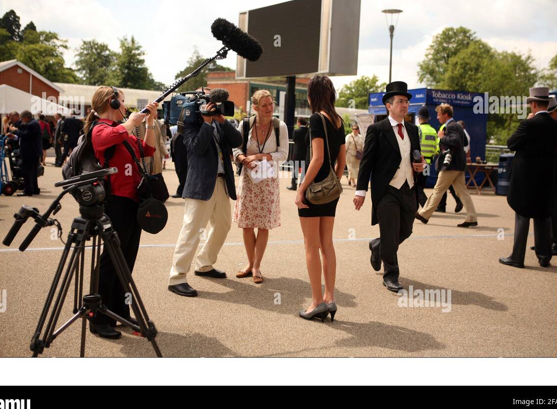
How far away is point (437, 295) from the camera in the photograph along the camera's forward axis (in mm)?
5716

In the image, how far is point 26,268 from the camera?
6086 mm

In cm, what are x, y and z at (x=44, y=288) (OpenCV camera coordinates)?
(-226, 81, 543)

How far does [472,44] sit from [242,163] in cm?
5601

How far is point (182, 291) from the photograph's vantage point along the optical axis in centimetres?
537

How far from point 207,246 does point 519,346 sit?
10.6 feet

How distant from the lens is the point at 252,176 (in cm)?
599

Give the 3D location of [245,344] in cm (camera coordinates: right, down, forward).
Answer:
(-25, 104, 419)

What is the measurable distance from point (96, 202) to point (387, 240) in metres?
3.35

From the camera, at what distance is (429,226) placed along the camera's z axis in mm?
10043

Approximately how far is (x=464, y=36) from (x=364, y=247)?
60.2 meters

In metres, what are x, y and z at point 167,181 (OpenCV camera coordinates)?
(-3.23, -0.67, 16.35)

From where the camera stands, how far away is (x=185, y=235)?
535 cm

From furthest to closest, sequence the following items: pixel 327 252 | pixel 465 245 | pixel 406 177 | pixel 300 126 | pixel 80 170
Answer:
pixel 300 126 > pixel 465 245 > pixel 406 177 > pixel 327 252 > pixel 80 170

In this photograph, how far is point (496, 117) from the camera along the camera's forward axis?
4654 cm

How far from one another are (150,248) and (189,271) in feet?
4.39

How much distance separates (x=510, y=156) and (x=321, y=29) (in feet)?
27.0

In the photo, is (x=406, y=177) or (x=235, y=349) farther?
(x=406, y=177)

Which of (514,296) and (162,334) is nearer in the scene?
(162,334)

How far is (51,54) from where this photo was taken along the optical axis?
197 ft

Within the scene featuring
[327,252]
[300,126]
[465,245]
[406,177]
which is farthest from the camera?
[300,126]

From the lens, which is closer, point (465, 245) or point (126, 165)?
point (126, 165)

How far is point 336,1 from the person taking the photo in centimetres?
1955
